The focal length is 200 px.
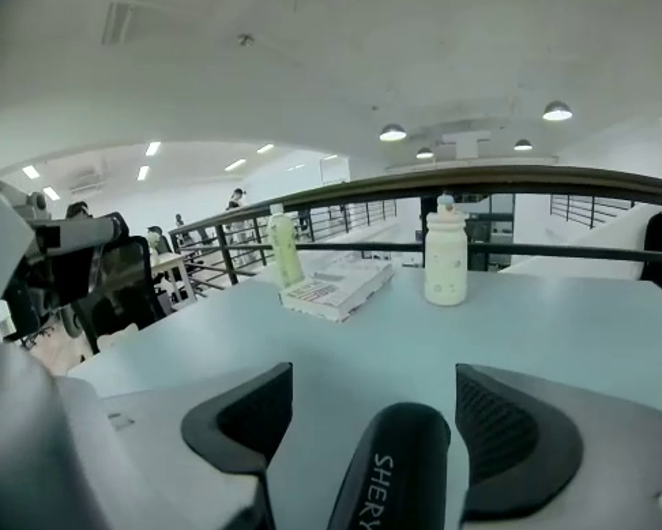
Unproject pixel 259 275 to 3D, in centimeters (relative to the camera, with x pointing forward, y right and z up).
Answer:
(75.0, -25.9, -3.9)

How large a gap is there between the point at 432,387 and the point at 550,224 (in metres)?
7.503

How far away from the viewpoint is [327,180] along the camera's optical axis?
19.494 ft

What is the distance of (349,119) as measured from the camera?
434.5cm

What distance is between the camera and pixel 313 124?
12.581ft

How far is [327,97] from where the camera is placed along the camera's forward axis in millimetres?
3596

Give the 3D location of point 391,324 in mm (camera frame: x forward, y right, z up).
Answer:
(328, 99, -101)

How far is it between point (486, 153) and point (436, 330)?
24.433 feet

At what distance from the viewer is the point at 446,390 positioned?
0.186 m

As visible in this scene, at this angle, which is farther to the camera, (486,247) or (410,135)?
(410,135)

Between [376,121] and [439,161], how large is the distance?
2.893 metres

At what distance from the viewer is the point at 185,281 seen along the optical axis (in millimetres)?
1878

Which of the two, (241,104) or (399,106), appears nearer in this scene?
(241,104)

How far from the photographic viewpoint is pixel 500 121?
3823 millimetres

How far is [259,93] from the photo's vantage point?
2.804 m

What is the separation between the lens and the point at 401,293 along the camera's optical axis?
42.4cm

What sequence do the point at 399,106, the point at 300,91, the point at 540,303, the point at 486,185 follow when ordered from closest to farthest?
1. the point at 540,303
2. the point at 486,185
3. the point at 300,91
4. the point at 399,106

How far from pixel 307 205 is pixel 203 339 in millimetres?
635

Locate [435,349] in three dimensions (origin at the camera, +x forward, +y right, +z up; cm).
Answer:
(25.0, 14.0, -11.9)

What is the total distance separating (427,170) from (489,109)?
599.5 centimetres

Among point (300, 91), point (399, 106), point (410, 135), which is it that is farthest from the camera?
point (410, 135)

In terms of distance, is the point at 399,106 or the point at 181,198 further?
the point at 181,198

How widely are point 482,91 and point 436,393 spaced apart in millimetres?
5744
